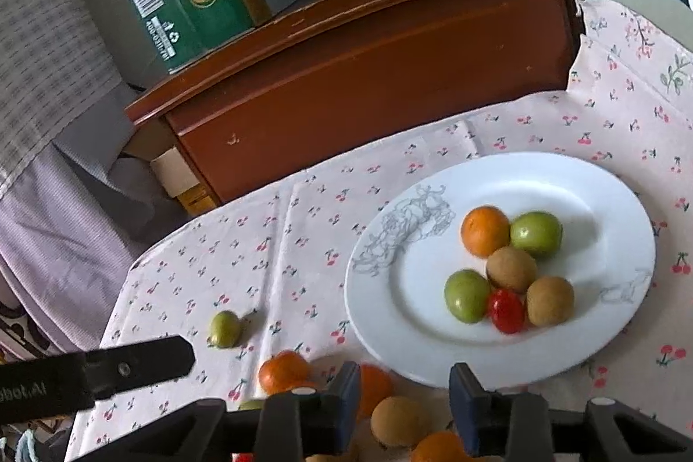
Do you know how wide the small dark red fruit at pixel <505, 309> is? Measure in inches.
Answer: 0.8
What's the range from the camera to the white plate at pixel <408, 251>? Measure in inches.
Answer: 12.5
